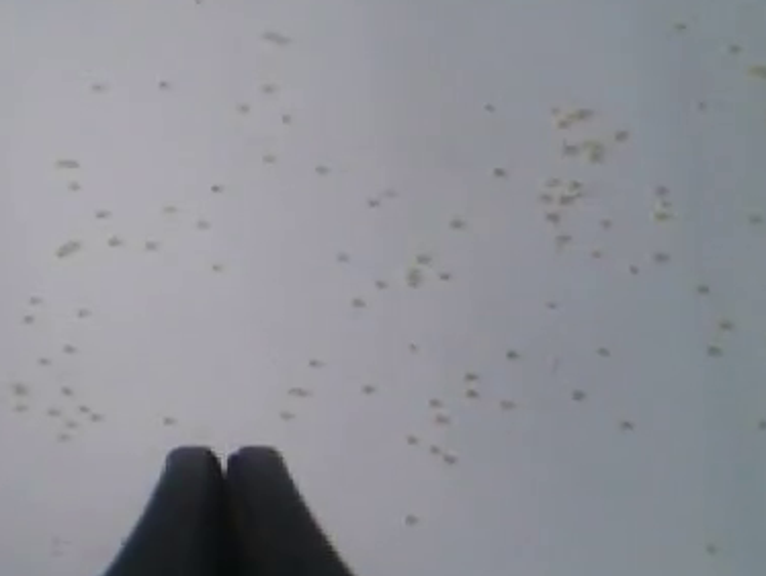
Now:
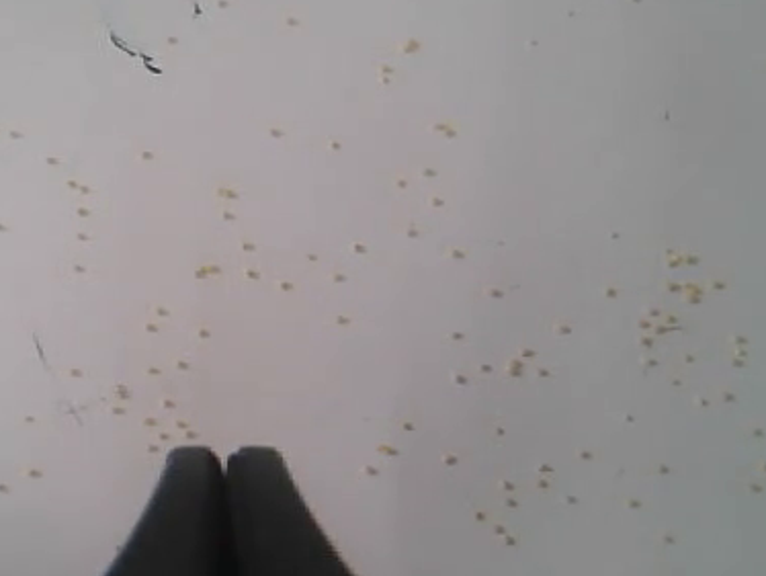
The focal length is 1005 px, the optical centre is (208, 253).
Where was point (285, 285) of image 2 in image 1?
[150, 246]
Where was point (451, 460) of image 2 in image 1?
[359, 386]
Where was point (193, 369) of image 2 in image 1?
[80, 352]
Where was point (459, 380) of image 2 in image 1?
[349, 303]
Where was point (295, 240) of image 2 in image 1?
[147, 197]
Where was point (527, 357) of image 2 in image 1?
[422, 263]
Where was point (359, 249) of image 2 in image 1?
[217, 189]
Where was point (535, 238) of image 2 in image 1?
[396, 135]
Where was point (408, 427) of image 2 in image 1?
[308, 362]
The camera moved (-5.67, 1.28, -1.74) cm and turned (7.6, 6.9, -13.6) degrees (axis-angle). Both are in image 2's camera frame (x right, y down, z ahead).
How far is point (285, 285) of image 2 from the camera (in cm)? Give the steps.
Same point in image 1: (150, 246)
Lens distortion: small
Corrected for the turn = (150, 246) rotated by (-7.6, -6.9, 13.6) degrees = (15, 351)
Disparity in x = 15 - 285 = -270 px
Pixels from centre = 15 - 208 = -193 px
Depth = (focal length * move right - pixels from centre * move ahead) / disparity = (1005 * (-5.67) - (-193) * (-1.74)) / (-270) = (-5698.35 - 335.82) / (-270) = -6034.17 / (-270) = 22.3 cm
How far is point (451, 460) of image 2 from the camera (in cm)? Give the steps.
Same point in image 1: (359, 386)
Lens distortion: small
Corrected for the turn = (359, 386) rotated by (-7.6, -6.9, 13.6) degrees = (188, 540)
Disparity in x = 188 - 451 = -263 px
Pixels from centre = 188 - 208 = -20 px
Depth = (focal length * move right - pixels from centre * move ahead) / disparity = (1005 * (-5.67) - (-20) * (-1.74)) / (-263) = (-5698.35 - 34.8) / (-263) = -5733.15 / (-263) = 21.8 cm
